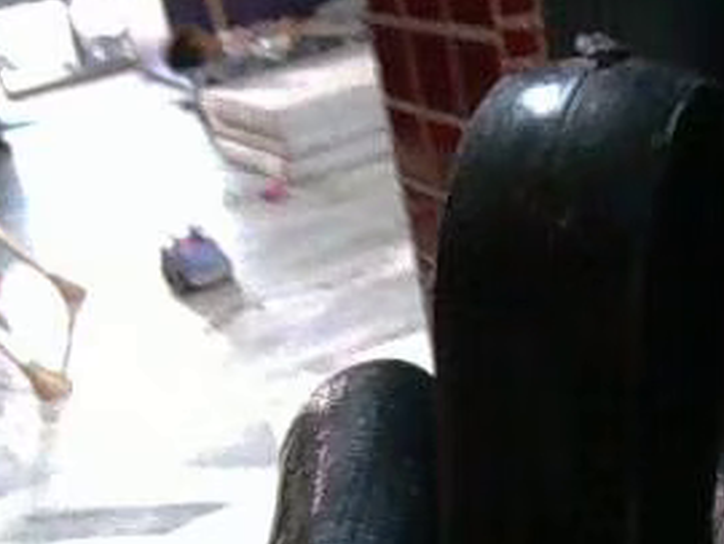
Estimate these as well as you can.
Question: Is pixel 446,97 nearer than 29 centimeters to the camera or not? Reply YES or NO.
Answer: NO

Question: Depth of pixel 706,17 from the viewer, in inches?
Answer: It's 21.0 inches away.

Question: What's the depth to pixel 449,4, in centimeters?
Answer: Somewhere near 58.0 centimeters.

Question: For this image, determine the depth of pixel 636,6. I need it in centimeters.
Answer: Around 52.4 centimeters.

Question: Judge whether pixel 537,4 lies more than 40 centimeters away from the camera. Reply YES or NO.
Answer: YES

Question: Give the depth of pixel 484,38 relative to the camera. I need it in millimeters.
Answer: Around 561 millimeters.

